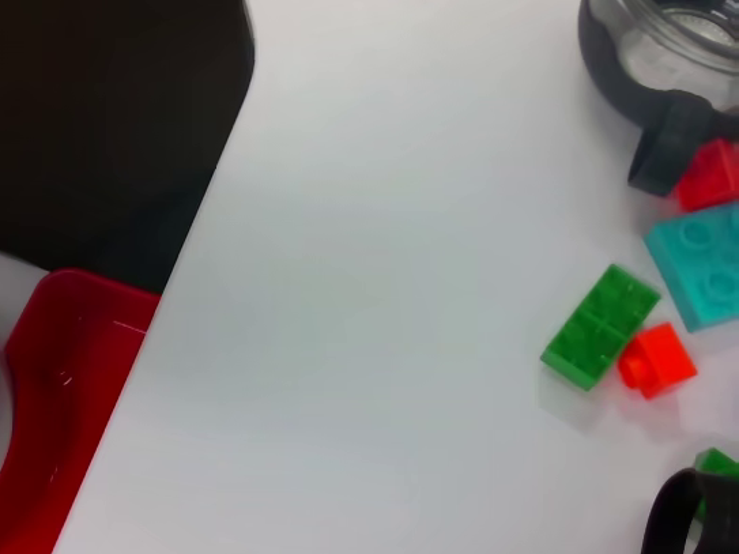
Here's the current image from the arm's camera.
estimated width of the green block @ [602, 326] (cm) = 1.6
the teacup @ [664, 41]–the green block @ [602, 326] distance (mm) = 75
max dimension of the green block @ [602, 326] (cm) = 3.4
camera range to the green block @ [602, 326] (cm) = 22.7
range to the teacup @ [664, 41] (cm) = 21.4
